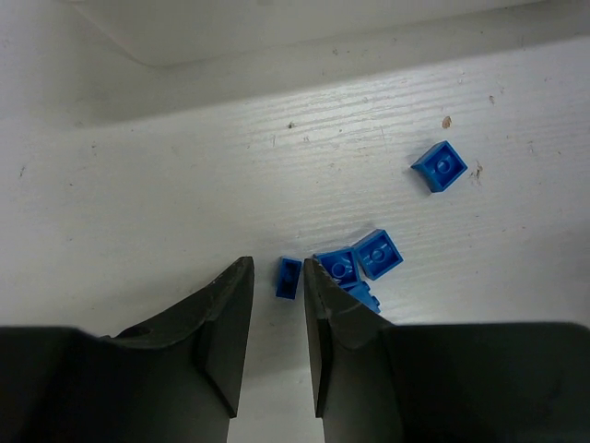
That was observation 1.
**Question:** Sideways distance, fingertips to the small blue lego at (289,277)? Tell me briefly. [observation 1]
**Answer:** About 0.3 centimetres right.

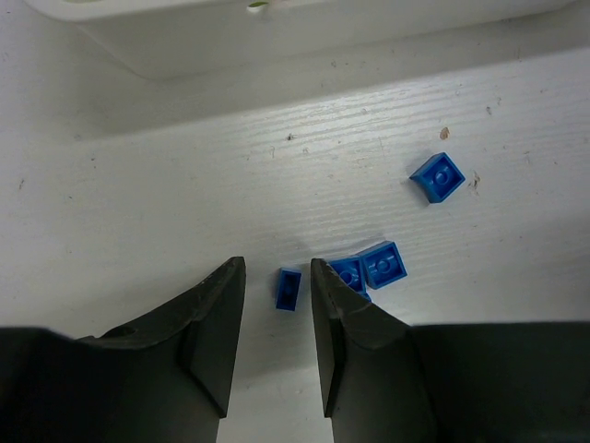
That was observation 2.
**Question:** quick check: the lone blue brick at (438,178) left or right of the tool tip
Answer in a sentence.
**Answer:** The answer is right.

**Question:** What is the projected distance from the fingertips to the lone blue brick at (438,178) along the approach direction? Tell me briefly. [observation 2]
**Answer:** 3.2 centimetres along the approach axis.

